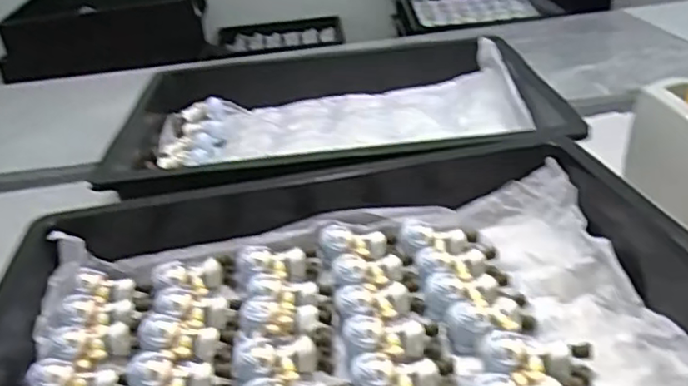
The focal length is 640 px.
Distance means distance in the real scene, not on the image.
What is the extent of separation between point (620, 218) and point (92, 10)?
200.7cm

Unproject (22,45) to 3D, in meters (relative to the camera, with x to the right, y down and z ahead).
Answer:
(-0.977, -0.450, 1.960)

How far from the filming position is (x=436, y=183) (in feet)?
1.99

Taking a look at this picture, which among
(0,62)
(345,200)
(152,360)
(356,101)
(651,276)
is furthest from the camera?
(0,62)

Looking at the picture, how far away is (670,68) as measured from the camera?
3.039 ft

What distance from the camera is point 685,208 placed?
57.9 cm

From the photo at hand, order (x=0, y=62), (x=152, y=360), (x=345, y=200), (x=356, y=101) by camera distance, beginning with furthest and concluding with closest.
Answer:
(x=0, y=62), (x=356, y=101), (x=345, y=200), (x=152, y=360)

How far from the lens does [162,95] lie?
783 mm

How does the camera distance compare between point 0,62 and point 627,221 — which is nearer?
point 627,221

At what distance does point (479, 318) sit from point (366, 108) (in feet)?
1.40

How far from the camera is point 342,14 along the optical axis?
2.25 metres

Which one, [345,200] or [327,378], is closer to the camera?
[327,378]

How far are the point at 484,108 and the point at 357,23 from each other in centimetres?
159.4

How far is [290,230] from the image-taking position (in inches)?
20.67

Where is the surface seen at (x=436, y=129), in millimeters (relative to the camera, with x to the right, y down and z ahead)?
(107, -74, 744)

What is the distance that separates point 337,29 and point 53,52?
3.040ft

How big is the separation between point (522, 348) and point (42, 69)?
6.600 feet

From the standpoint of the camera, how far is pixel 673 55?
3.144 feet

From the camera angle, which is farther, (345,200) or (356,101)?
(356,101)

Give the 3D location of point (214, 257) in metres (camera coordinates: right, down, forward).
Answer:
(-0.103, 0.051, 0.511)

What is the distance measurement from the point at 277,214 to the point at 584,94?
504 millimetres

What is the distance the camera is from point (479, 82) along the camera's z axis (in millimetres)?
807

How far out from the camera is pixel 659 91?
1.986 feet
